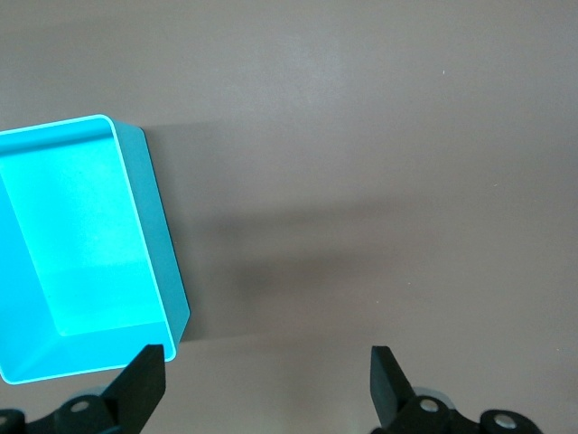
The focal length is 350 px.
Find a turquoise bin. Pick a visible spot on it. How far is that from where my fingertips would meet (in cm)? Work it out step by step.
Where the fingertips would meet: at (269, 353), depth: about 16.4 cm
Turquoise bin: at (93, 291), depth: about 54.6 cm
Forward = object depth - fingertip depth = 54.6 - 16.4 = 38.2 cm
Right of the fingertips: about -30.1 cm
Down from the fingertips: about 4.9 cm
Straight-line distance = sqrt(forward^2 + right^2 + down^2) = sqrt(38.2^2 + (-30.1)^2 + 4.9^2) = 48.9 cm
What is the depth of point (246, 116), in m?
0.49
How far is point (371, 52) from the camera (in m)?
0.47
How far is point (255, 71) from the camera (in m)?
0.47
